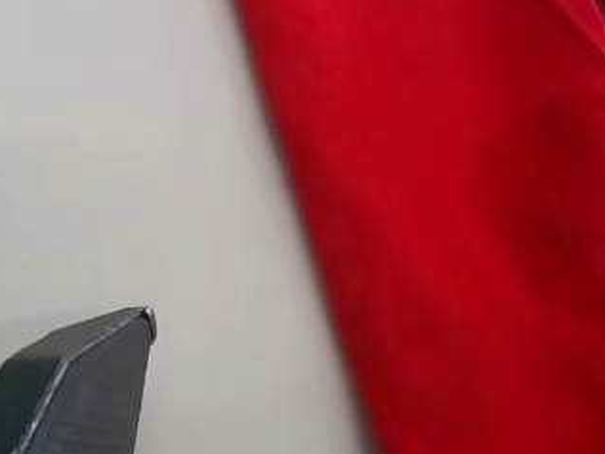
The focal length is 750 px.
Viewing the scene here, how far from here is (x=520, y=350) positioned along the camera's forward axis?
117 millimetres

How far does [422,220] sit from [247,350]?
0.123 ft

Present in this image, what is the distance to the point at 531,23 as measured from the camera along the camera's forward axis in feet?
0.55

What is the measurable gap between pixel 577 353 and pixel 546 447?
18 millimetres

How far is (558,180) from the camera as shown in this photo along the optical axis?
142 mm

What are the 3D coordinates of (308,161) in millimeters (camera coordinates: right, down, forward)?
(1, -12, 141)

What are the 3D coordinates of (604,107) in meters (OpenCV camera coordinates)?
(0.062, -0.024, 0.153)

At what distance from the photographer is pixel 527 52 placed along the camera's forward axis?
0.16 m

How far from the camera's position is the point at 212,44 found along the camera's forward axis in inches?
6.43

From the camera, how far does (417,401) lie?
10.7 cm

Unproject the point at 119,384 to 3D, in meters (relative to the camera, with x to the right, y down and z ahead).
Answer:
(-0.021, 0.018, 0.087)

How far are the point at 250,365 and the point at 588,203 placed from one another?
7.1 cm

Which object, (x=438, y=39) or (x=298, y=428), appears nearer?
(x=298, y=428)

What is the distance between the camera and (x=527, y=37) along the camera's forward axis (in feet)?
0.55

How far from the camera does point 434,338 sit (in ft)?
0.37

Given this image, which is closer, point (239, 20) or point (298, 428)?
point (298, 428)

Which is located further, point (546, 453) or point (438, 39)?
point (438, 39)

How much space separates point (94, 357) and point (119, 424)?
1.2cm

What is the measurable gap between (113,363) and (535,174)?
0.296 ft

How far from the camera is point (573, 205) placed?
139 mm

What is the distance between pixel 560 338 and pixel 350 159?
0.158 feet
